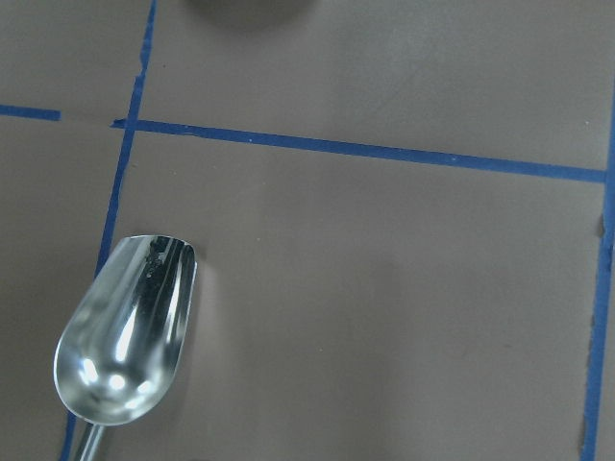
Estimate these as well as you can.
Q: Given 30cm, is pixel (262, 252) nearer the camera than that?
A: No.
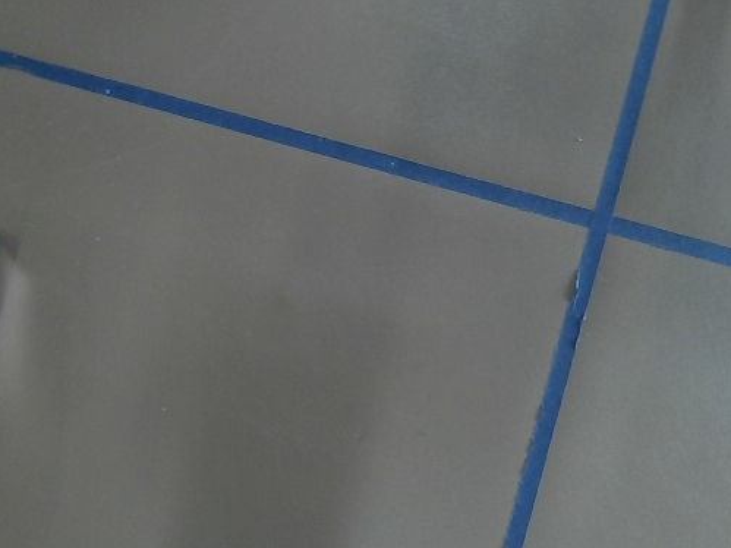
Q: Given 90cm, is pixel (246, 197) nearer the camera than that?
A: Yes.
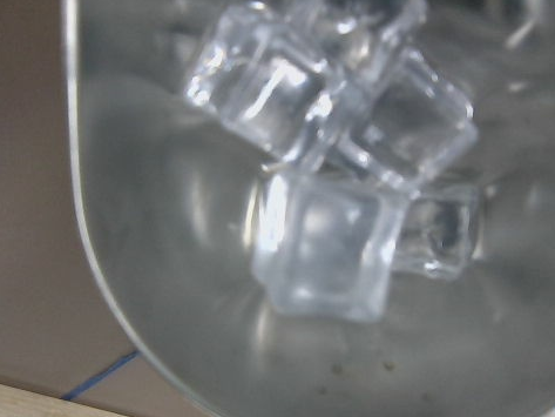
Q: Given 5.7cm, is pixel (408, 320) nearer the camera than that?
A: No.
